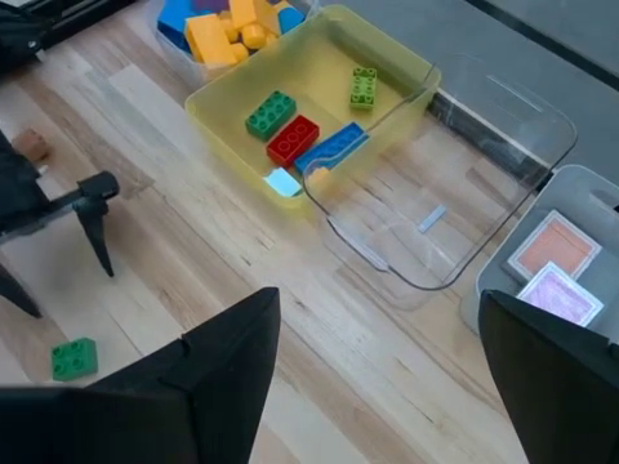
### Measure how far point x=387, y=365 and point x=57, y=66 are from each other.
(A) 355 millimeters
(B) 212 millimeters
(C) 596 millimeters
(C)

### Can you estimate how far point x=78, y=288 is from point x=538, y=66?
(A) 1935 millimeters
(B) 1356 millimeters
(A)

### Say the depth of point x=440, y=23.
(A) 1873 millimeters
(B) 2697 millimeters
(A)

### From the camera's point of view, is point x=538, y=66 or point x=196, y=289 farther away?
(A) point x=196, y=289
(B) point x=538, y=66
(B)

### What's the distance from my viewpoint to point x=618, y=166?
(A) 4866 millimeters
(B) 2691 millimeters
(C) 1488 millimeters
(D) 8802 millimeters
(C)

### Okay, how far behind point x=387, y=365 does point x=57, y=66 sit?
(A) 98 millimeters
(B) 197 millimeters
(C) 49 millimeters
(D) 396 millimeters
(B)

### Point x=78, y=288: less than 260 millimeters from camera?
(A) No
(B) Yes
(A)

